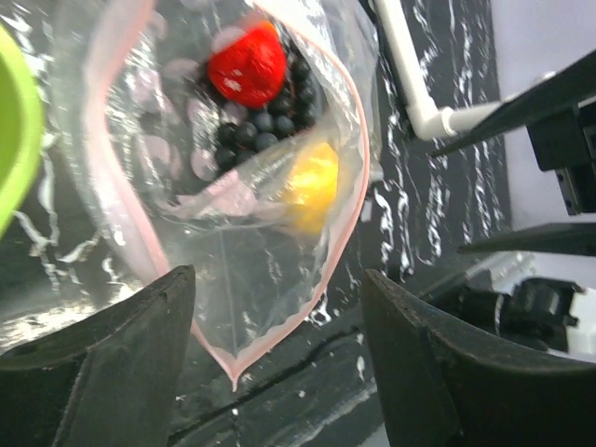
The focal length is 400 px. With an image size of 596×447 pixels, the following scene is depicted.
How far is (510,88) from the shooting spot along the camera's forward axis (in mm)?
749

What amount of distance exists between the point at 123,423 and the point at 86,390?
21mm

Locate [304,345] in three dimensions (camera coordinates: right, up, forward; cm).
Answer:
(0.6, -12.2, 40.0)

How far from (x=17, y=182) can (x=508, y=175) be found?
77.3 centimetres

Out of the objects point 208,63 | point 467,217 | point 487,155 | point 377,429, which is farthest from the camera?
point 487,155

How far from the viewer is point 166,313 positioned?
11.1cm

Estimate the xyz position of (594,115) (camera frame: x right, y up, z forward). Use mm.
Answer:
(185, 67, 256)

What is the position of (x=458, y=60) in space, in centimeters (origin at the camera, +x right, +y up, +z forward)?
(24.2, 24.7, 61.5)

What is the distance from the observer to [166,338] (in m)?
0.111

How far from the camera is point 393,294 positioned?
0.368 ft

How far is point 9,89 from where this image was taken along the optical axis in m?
0.176

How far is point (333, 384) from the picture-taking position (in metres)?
0.426

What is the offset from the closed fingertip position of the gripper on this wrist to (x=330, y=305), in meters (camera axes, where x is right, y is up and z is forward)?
(0.041, -0.067, 0.271)

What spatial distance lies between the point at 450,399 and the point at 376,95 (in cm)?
45.2

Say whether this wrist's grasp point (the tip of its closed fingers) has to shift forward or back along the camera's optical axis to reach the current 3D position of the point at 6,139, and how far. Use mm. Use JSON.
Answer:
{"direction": "forward", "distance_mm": 38}

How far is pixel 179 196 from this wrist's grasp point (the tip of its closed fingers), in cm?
17.9

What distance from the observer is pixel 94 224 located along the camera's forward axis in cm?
26.8

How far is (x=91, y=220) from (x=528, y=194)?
2.522ft

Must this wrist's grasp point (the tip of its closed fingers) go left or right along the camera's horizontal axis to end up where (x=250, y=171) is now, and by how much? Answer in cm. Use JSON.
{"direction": "left", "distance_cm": 2.5}

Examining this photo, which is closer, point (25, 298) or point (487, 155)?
point (25, 298)

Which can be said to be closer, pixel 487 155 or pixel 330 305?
pixel 330 305

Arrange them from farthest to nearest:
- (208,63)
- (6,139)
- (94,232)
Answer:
1. (208,63)
2. (94,232)
3. (6,139)

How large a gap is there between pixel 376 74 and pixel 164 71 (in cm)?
27.1

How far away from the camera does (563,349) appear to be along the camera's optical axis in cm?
47.4

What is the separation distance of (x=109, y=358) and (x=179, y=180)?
24.8cm

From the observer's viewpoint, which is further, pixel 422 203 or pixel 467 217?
pixel 467 217

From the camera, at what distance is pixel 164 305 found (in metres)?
0.110
